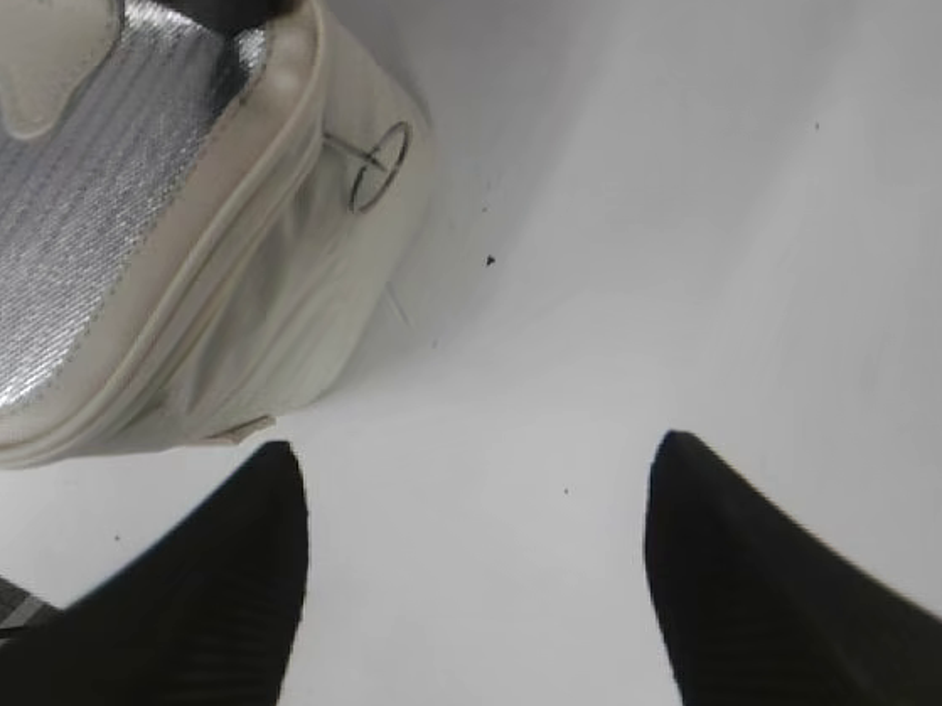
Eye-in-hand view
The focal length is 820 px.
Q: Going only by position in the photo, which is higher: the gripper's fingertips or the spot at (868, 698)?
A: the gripper's fingertips
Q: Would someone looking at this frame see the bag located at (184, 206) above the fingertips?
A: yes
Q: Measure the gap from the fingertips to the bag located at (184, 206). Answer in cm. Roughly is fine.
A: 9
